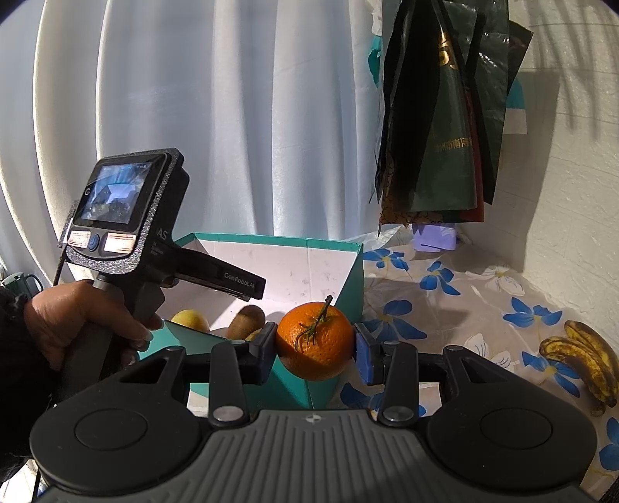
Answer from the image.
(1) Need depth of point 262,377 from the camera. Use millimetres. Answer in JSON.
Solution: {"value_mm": 94}
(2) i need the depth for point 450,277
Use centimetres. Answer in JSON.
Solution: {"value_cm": 47.4}
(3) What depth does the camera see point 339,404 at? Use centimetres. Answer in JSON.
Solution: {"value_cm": 26.5}
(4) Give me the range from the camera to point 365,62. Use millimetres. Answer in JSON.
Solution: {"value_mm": 450}
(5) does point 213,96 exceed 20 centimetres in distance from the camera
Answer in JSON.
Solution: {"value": true}
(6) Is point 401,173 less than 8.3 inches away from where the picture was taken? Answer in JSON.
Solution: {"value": false}
